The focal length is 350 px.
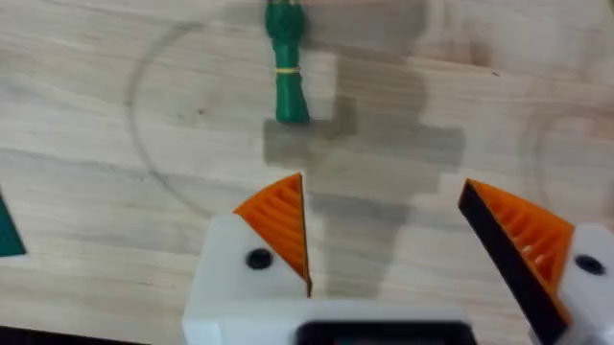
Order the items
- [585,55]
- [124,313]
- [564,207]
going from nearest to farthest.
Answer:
[585,55], [564,207], [124,313]

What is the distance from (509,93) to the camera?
315mm

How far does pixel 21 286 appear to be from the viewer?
401 mm

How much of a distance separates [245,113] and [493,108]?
0.752 feet

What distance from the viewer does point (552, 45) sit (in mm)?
302

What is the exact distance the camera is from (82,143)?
13.45 inches

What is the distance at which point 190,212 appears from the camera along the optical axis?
1.189 feet

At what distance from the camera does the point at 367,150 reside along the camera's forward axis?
0.34 meters

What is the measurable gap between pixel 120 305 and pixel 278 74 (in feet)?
1.06

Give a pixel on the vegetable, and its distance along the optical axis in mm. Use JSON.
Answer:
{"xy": [285, 59], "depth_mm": 290}

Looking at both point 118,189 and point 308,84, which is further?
point 118,189

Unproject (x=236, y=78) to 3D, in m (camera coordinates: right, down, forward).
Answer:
(-0.062, -0.089, 0.318)

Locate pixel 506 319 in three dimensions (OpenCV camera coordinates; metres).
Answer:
(0.227, 0.162, 0.393)

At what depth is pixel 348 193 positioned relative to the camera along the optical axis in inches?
13.78

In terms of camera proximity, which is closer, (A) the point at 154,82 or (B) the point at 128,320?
(A) the point at 154,82

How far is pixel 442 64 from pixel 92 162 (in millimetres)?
346

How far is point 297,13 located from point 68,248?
344 millimetres

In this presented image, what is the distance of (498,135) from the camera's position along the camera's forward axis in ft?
1.07
